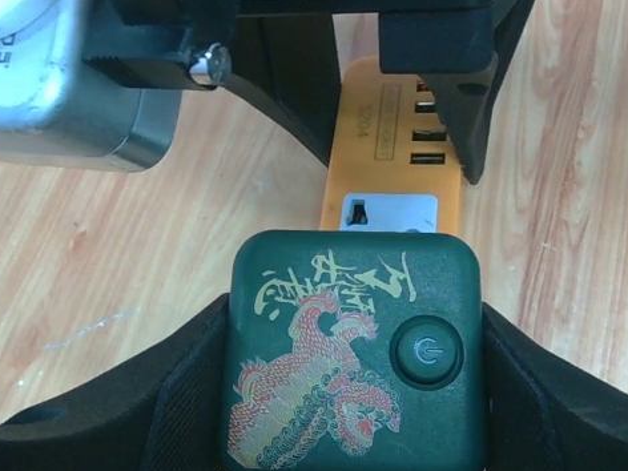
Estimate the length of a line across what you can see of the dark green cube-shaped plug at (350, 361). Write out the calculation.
Real size ≈ 5.2 cm
Edge pixels: (225, 358), (481, 366)
Size in pixels = sqrt((481 - 225)^2 + (366 - 358)^2) = 256 px
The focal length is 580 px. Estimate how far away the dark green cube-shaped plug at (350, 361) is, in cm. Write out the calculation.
Distance from the camera = focal length * real size / size in pixels = 580 * 5.2 / 256 = 11.8 cm
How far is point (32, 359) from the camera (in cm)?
23.8
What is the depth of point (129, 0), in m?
0.069
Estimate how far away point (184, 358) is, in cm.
10.1
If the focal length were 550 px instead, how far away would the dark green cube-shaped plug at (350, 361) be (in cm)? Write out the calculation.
Distance from the camera = focal length * real size / size in pixels = 550 * 5.2 / 256 = 11.2 cm
